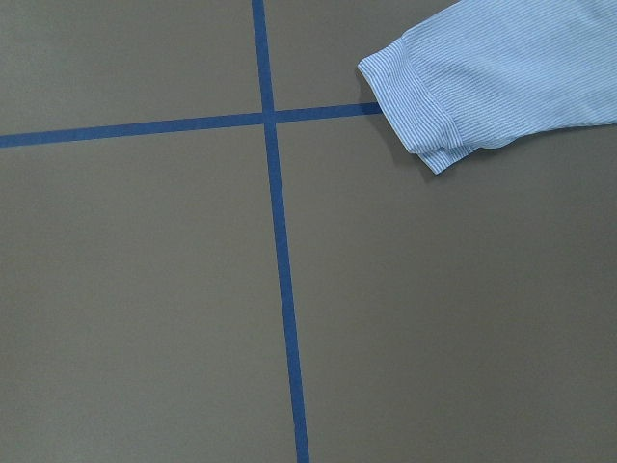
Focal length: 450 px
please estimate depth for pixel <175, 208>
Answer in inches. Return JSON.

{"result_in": 14.5}

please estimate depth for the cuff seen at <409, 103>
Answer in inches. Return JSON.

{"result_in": 14.7}

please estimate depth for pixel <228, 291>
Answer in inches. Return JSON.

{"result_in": 14.5}

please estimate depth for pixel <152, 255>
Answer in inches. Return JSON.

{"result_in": 14.4}

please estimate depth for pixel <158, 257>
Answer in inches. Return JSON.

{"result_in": 14.4}

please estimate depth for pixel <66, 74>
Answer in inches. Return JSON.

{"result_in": 14.5}

